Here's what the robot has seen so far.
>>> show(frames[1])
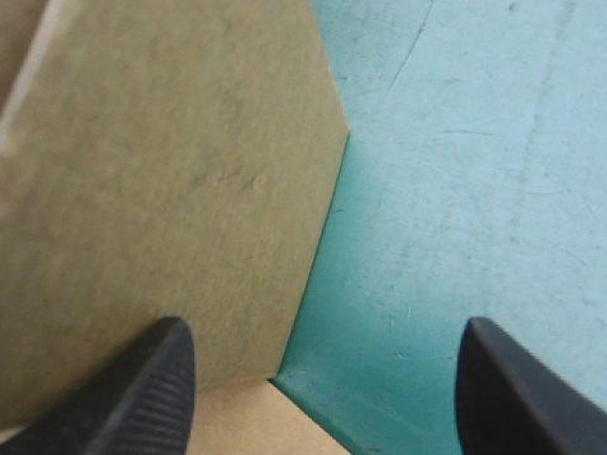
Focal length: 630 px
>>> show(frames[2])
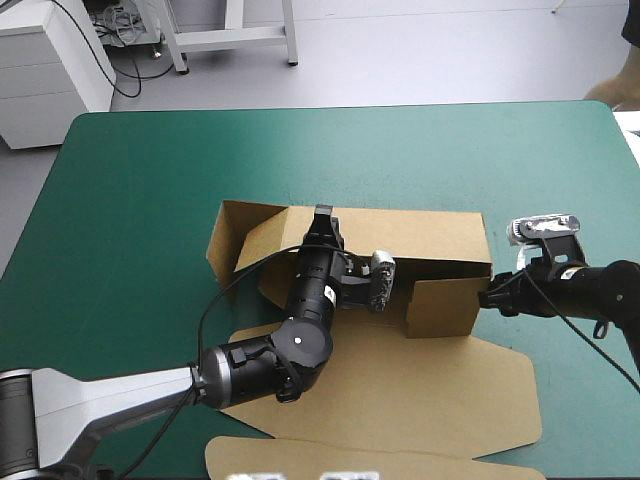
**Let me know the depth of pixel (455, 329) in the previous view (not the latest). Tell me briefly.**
Somewhere near 23.7 cm.

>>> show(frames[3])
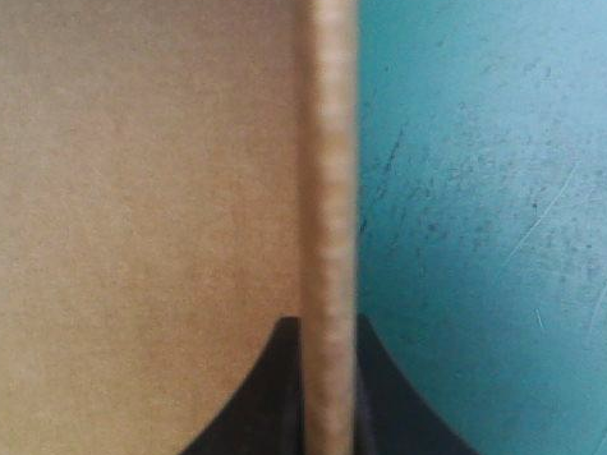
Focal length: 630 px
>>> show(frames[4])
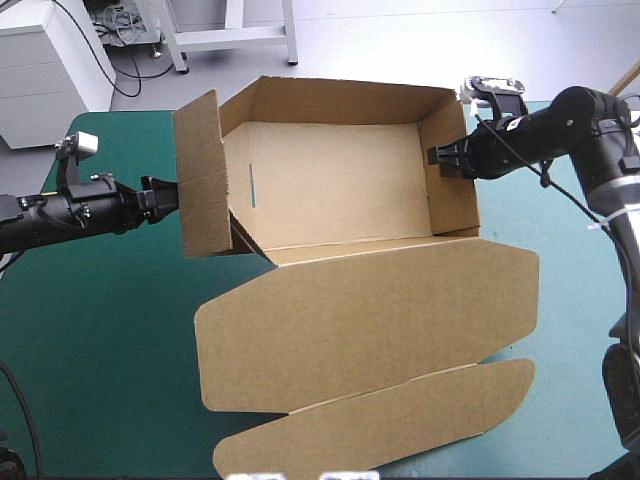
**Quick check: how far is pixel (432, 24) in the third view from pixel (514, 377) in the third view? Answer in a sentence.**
They're about 19.4 cm apart.

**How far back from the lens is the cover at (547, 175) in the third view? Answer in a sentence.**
It's roughly 31.8 cm from the lens.

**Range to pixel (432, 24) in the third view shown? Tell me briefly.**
Close to 35.2 cm.

